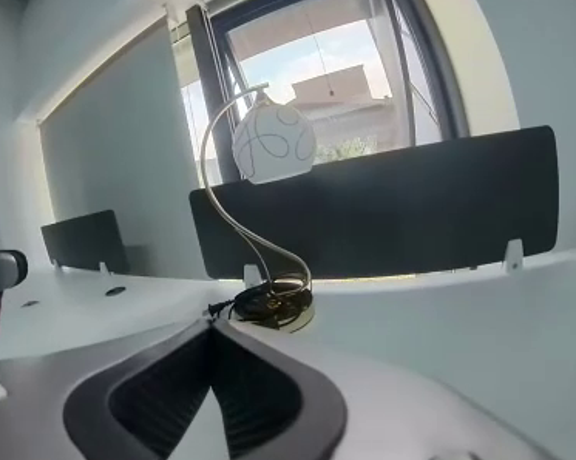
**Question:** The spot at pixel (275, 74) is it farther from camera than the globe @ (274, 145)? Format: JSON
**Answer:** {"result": true}

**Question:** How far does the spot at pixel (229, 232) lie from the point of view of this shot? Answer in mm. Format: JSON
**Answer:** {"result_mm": 516}

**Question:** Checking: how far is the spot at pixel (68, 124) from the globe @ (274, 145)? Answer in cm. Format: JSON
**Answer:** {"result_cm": 128.4}

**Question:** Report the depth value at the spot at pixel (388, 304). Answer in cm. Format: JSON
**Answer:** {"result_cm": 41.0}

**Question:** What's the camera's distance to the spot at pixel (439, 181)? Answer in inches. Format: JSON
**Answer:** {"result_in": 15.4}

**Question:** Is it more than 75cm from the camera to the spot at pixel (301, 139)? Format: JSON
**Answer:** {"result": false}

